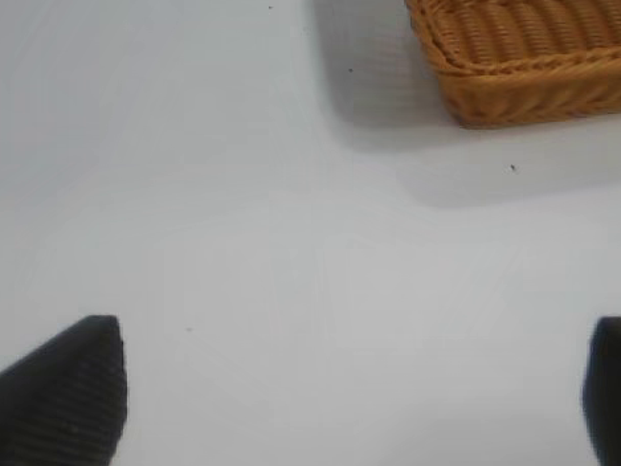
camera depth of the basket at pixel [593, 84]: 0.382 meters
farther one between the spot at [551, 241] and the spot at [174, 133]: the spot at [174, 133]
sensor-to-spot at [170, 381] distance: 0.358 meters
range to the spot at [326, 283]: 0.383 meters
depth at the spot at [530, 233]: 0.390 meters
